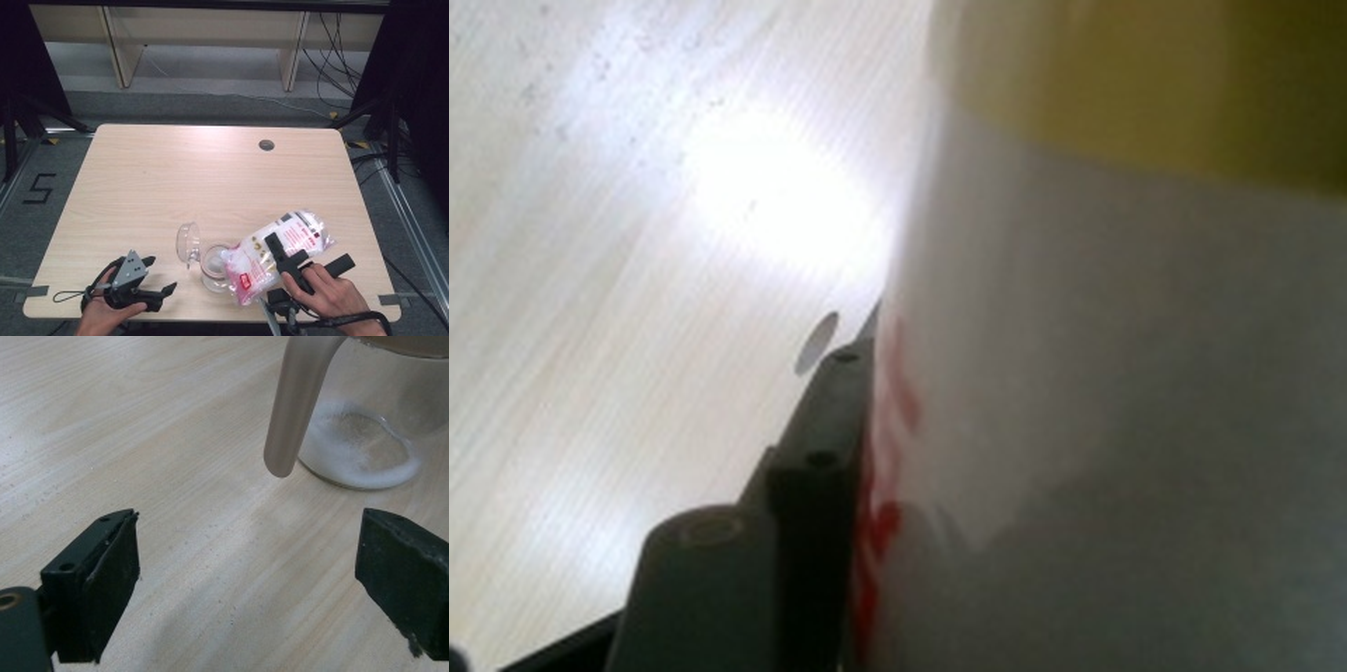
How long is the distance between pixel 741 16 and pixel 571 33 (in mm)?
66

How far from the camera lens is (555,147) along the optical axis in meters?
0.225

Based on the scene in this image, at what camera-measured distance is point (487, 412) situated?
0.874 feet

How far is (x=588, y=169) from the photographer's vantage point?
0.789 ft

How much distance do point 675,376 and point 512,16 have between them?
20.2 centimetres

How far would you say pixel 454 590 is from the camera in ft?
1.007

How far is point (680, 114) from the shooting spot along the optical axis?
0.260 meters

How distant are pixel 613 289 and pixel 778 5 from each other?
112mm

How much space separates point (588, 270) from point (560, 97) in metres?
0.069

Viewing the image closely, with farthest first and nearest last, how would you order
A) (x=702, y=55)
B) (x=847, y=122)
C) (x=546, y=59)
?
1. (x=847, y=122)
2. (x=702, y=55)
3. (x=546, y=59)

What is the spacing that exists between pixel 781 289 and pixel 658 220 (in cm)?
13.0

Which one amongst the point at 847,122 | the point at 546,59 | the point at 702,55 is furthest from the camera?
the point at 847,122

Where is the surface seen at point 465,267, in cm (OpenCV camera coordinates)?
(-11.4, -1.8, 22.2)

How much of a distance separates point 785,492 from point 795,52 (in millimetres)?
249

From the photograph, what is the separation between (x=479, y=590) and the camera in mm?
321

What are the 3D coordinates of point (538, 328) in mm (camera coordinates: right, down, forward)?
(-114, -2, 265)

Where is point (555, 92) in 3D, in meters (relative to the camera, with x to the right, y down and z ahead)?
(-0.087, -0.063, 0.213)

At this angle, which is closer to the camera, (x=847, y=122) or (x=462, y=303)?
(x=462, y=303)

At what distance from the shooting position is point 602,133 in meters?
0.236

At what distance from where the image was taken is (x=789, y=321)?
0.443 metres

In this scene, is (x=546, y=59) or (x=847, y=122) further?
(x=847, y=122)

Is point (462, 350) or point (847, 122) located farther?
point (847, 122)

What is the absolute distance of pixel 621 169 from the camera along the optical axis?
0.252 m
